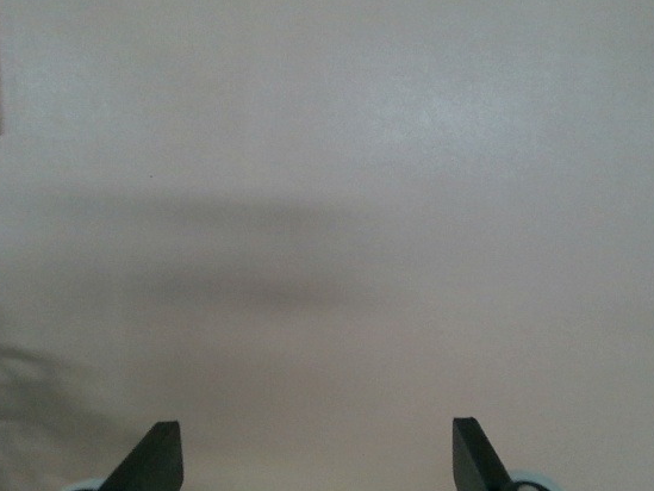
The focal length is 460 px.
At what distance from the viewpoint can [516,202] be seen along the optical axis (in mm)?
528

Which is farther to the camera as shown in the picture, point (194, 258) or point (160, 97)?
point (194, 258)

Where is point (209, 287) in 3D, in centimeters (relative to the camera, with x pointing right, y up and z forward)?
(-14.4, -5.2, 57.3)

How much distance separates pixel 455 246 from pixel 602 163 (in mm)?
190

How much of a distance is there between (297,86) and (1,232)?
15.77 inches

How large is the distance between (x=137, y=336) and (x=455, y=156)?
17.68 inches

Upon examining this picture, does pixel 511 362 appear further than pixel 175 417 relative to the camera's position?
No

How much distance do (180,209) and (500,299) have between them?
40.1cm

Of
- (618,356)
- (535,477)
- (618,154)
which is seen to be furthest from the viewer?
(535,477)

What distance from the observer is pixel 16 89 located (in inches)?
21.25

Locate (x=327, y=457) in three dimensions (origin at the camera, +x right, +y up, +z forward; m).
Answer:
(0.000, -0.283, 0.610)

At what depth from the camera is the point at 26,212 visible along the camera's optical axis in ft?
1.865

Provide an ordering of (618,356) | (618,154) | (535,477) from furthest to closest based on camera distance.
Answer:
1. (535,477)
2. (618,356)
3. (618,154)

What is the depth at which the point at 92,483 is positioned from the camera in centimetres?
64.0

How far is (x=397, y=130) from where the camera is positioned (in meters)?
0.521

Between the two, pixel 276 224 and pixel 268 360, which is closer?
pixel 276 224

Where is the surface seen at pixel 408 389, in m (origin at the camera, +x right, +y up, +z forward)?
(0.104, -0.184, 0.583)

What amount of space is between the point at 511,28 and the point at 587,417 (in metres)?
0.488

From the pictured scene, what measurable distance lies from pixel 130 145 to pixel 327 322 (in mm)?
311

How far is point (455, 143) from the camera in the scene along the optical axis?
520mm

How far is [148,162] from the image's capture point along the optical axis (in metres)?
0.547

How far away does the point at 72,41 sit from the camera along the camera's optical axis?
20.70 inches

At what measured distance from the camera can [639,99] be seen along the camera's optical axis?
496 millimetres
